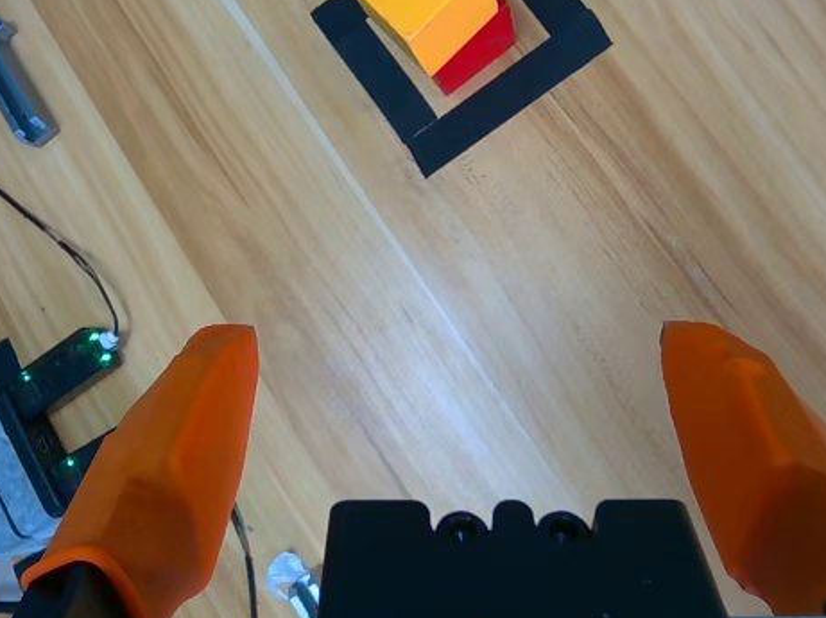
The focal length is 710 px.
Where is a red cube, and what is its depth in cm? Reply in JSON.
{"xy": [495, 38], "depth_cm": 30.0}
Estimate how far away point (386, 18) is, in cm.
24.8
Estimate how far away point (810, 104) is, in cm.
29.3
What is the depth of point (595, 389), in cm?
30.6
